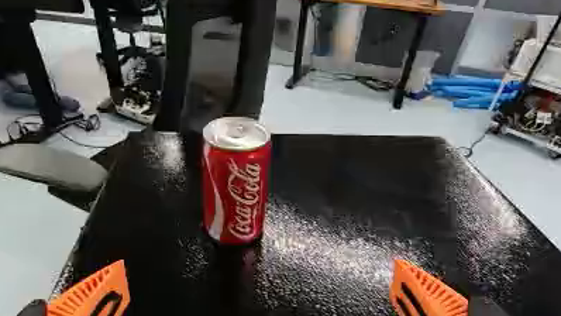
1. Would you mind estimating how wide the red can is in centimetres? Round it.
About 6 centimetres, judging by the image.
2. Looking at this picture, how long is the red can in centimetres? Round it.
That's around 12 centimetres.
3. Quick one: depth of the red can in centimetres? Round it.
28 centimetres or so.
